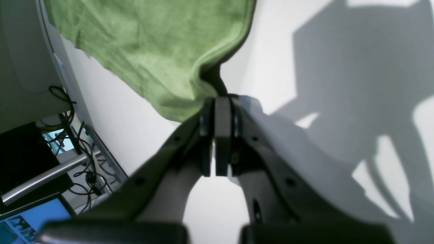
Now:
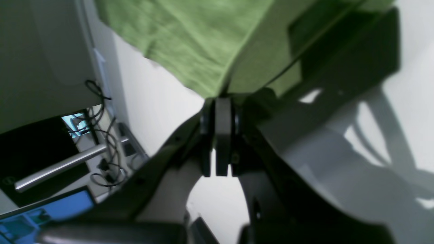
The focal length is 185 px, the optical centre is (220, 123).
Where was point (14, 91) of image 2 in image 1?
out of view
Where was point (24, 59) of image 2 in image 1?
out of view
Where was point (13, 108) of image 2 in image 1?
out of view
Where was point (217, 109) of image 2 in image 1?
on the gripper
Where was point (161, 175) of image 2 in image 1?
on the gripper
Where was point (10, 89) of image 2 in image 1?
out of view
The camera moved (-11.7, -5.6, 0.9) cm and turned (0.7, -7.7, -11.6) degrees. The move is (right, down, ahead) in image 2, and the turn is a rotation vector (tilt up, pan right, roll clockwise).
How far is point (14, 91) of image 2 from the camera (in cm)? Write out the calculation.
In image 1: out of view, so can't triangulate
Depth by eye ~ 50.1 cm
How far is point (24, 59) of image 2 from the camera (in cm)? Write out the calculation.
In image 1: out of view, so can't triangulate
Depth by eye ~ 47.6 cm
